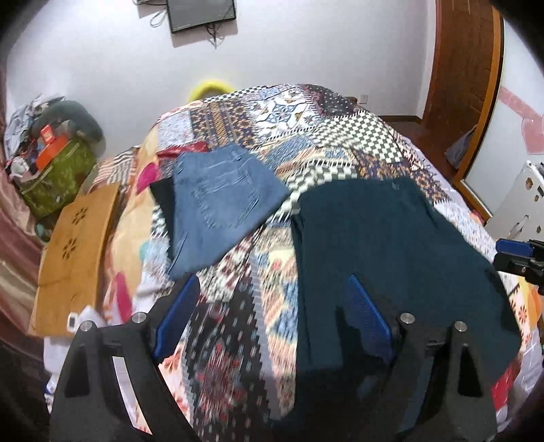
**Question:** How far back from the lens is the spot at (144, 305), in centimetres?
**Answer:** 28.2 centimetres

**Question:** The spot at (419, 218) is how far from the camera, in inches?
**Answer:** 8.2 inches

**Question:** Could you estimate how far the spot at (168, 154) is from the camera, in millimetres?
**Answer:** 523 millimetres

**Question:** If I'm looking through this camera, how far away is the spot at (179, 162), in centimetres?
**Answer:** 46.1 centimetres

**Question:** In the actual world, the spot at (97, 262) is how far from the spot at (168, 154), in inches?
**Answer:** 14.0 inches

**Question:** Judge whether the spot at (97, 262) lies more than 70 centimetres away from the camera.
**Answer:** No

